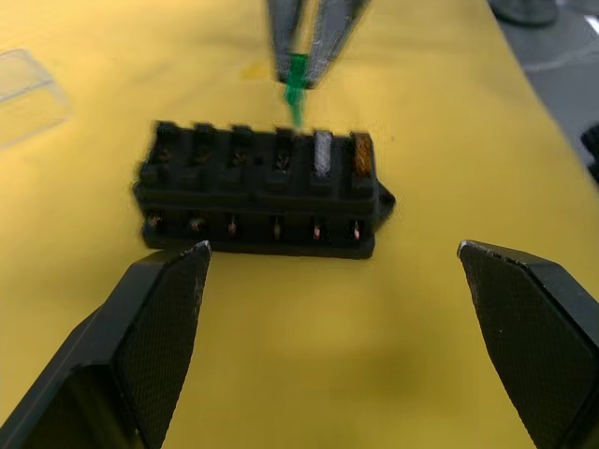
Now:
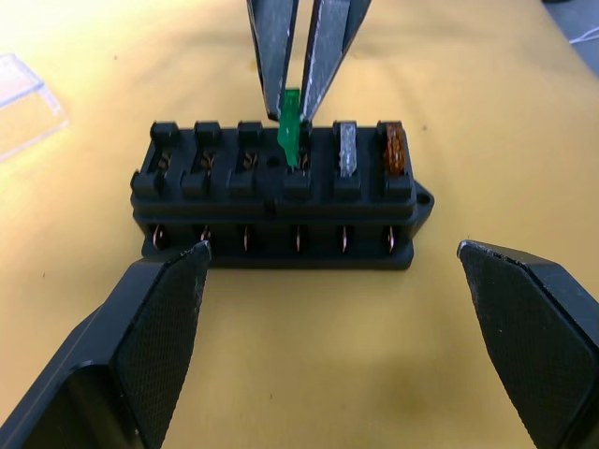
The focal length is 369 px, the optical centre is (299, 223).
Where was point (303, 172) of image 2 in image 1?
[284, 171]
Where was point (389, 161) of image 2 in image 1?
[356, 165]
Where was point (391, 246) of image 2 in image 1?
[356, 238]
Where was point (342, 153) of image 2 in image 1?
[318, 157]
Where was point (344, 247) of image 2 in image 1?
[316, 237]
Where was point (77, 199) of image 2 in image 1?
[79, 186]
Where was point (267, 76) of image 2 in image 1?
moved
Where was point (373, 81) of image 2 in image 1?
[350, 94]
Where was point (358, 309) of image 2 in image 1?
[325, 290]
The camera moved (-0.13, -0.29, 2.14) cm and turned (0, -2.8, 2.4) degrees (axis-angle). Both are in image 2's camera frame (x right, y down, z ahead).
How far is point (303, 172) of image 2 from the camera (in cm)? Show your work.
Same point in image 1: (284, 171)
Lens distortion: small
Without the rotation = (284, 171) rotated by (0, 2.8, -2.4) degrees = (300, 171)
Parallax in x = 300 - 303 = -3 px, too small to triangulate
Estimated depth ≈ 11.4 cm
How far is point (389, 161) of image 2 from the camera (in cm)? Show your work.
Same point in image 1: (356, 165)
Lens distortion: small
Without the rotation = (356, 165) rotated by (0, 2.8, -2.4) degrees = (372, 162)
Parallax in x = 372 - 389 = -17 px
Pixels from centre = 372 - 299 = 73 px
Depth = (focal length · move right - pixels from centre · move ahead) / parallax = (369 · (-0.13) - 73 · 2.14) / (-17) = (-47.97 - 156.22) / (-17) = -204.19 / (-17) = 12.0 cm
